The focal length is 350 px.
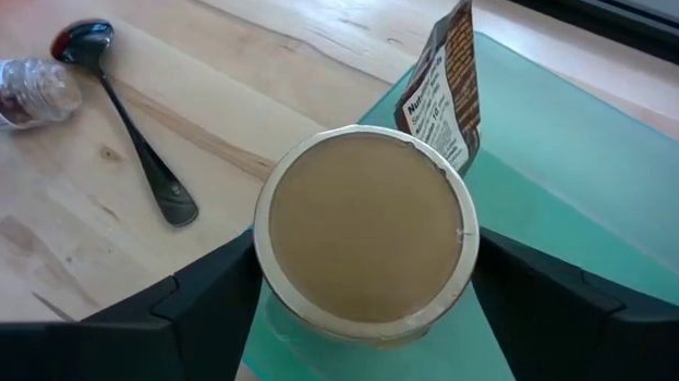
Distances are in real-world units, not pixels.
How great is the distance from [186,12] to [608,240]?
33.6 cm

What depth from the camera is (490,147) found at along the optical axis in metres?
0.229

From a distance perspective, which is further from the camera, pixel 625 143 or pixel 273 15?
pixel 273 15

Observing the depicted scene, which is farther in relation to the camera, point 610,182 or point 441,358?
point 610,182

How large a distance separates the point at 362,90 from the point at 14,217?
0.230 metres

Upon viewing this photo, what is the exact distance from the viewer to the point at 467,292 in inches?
7.56

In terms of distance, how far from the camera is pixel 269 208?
9.3 cm

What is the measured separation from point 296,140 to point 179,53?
0.120 metres

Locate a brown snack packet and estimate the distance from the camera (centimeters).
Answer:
(440, 86), 13.6 centimeters

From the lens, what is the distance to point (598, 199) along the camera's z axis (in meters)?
0.213

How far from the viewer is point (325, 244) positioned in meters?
0.089

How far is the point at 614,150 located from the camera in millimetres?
228

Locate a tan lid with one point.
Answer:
[364,229]

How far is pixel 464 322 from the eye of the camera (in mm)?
186

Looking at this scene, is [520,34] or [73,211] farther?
[520,34]

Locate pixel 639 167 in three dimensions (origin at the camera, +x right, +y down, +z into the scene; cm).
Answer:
(19.1, -1.5, 22.2)

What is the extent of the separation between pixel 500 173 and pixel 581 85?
101mm

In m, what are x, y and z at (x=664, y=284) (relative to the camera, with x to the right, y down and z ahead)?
(0.177, 0.052, 0.191)

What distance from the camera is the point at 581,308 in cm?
6.4
